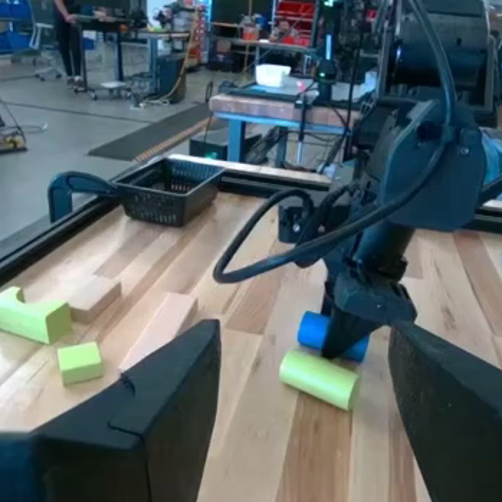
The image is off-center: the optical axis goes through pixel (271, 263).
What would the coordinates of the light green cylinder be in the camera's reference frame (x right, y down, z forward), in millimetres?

(32, 88, 372)

